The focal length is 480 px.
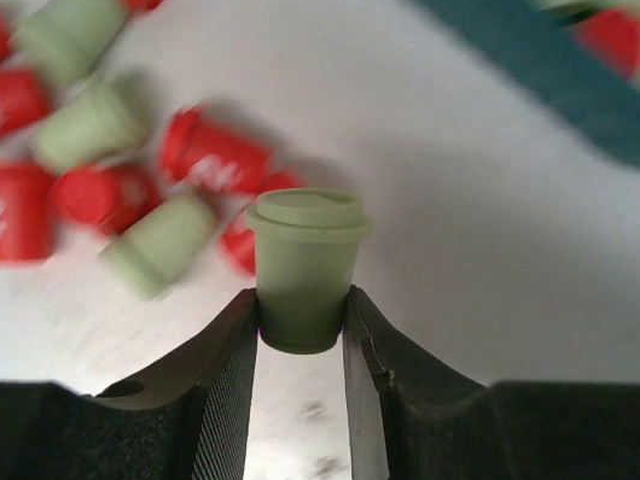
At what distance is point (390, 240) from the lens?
22.5 centimetres

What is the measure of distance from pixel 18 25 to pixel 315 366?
0.200m

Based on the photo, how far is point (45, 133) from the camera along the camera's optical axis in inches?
7.99

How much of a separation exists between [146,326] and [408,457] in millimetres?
191

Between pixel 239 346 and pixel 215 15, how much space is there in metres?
0.195

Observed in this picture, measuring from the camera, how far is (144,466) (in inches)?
1.95

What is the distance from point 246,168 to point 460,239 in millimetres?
104

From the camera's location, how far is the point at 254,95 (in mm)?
230

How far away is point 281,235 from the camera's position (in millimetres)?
122

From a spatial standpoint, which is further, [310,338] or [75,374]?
[75,374]

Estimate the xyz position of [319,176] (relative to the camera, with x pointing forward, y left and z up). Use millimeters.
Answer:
(227, 0, 30)

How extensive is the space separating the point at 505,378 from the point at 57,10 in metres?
0.265

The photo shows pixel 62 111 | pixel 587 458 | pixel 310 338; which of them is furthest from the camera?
pixel 62 111

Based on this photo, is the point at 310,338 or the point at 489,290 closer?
the point at 310,338

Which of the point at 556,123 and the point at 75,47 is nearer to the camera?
the point at 75,47

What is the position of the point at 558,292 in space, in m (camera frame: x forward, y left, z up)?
(0.224, -0.111, -0.025)

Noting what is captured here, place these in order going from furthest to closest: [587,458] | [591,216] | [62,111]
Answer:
1. [591,216]
2. [62,111]
3. [587,458]

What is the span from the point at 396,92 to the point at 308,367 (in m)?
0.138

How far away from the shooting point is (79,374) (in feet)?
0.715

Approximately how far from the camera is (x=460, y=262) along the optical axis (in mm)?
224

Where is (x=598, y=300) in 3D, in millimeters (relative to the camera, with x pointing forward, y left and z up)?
(223, -129, -28)

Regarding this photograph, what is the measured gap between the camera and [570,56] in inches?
6.66

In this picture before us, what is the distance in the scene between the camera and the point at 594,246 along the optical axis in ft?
0.740
